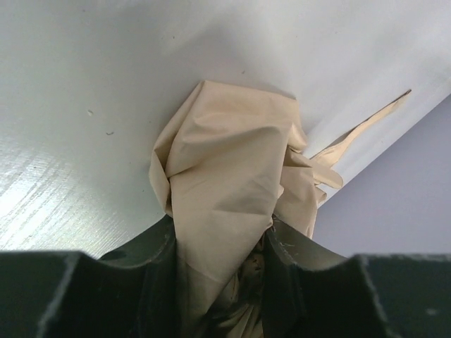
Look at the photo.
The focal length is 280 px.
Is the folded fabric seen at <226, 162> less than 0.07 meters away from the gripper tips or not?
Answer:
yep
